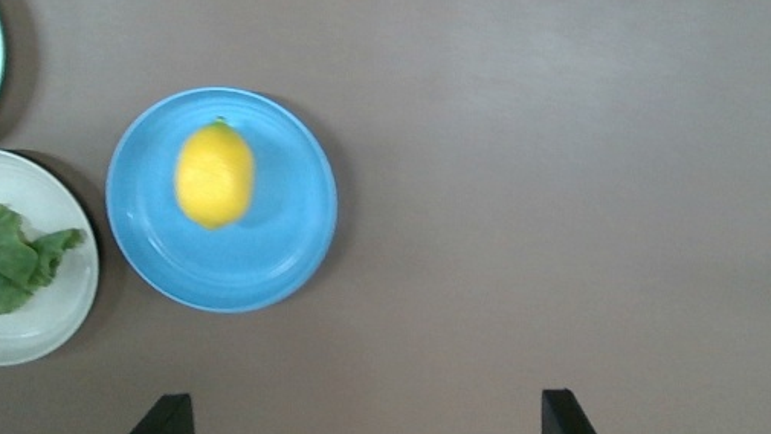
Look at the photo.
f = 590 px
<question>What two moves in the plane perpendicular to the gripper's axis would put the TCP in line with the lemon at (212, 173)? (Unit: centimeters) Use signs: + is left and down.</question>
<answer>[14.1, -3.3]</answer>
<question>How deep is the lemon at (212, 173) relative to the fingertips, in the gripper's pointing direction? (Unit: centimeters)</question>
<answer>31.1</answer>
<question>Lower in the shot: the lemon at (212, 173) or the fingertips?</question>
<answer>the fingertips</answer>
